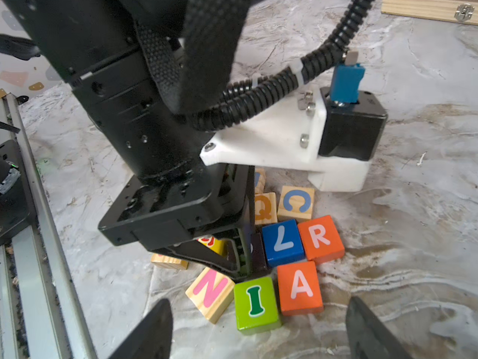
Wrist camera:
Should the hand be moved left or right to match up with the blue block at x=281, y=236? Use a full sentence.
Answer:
Relative to the end effector, the blue block at x=281, y=236 falls on the right.
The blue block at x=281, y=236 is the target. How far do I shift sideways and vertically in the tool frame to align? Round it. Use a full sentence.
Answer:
To line the gripper up with the blue block at x=281, y=236 in its own frame, it should move 2 centimeters right and 5 centimeters down.
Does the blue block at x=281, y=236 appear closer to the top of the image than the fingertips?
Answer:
Yes.
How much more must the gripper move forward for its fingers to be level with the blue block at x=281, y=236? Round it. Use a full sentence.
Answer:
In the gripper's forward direction, the gap from the tips to the blue block at x=281, y=236 measures 10 centimeters.
